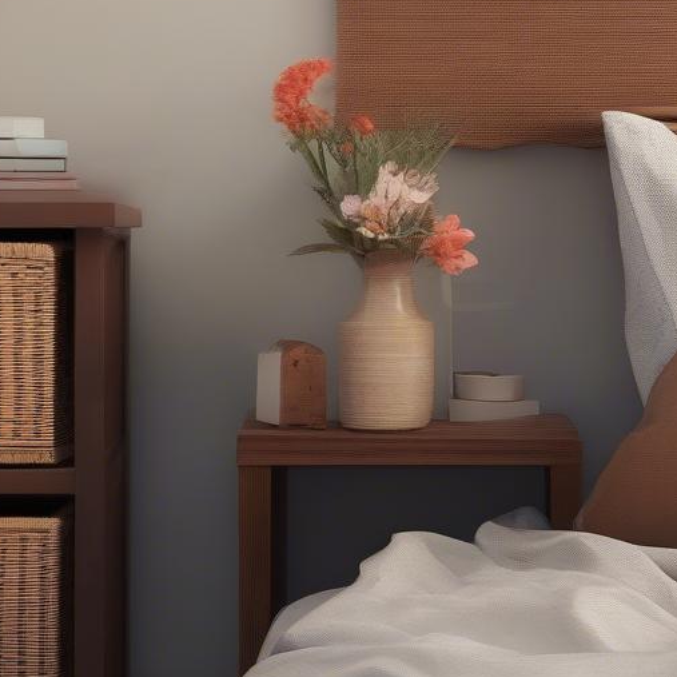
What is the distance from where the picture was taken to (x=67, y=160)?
2741mm

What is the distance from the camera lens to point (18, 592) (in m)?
2.38

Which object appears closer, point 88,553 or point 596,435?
point 88,553

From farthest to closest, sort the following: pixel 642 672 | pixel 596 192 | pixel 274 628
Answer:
pixel 596 192
pixel 274 628
pixel 642 672

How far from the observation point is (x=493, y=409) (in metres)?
2.68

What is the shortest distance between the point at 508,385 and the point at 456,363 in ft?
0.67

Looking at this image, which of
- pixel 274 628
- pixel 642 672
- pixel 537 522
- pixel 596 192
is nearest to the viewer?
pixel 642 672

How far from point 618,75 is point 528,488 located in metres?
0.79

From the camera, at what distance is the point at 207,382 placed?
9.42 ft

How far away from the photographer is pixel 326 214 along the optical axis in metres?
2.85

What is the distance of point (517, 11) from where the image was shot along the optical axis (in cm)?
279

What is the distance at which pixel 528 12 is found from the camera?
9.15 ft

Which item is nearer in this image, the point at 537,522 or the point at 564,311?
the point at 537,522

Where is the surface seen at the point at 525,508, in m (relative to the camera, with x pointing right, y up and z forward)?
(0.31, -0.28, 2.54)

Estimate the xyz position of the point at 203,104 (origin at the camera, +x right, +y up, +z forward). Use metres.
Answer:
(-0.25, 0.44, 2.82)

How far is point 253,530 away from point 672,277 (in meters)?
0.81

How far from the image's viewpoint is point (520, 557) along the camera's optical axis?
2.11 metres

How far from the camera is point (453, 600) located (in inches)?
72.3

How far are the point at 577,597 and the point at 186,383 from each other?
1.29m

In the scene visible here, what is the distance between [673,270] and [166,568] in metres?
1.11

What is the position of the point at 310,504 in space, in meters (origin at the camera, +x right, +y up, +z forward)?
(-0.05, -0.31, 2.88)

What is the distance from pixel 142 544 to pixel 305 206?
28.2 inches

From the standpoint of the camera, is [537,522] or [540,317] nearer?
[537,522]
